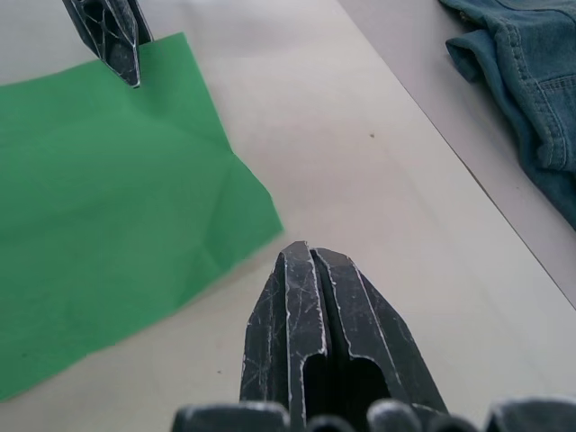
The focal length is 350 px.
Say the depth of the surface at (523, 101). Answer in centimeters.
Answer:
Maybe 29.8 centimeters.
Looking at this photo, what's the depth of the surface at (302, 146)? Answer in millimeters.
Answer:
That's 239 millimeters.
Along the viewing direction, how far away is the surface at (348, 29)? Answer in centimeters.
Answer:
32.5 centimeters, roughly.
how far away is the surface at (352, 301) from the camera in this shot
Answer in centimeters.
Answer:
The surface at (352, 301) sits about 6.8 centimeters away.
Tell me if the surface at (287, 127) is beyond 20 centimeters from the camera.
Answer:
yes
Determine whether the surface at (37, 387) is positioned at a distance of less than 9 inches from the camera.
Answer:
yes
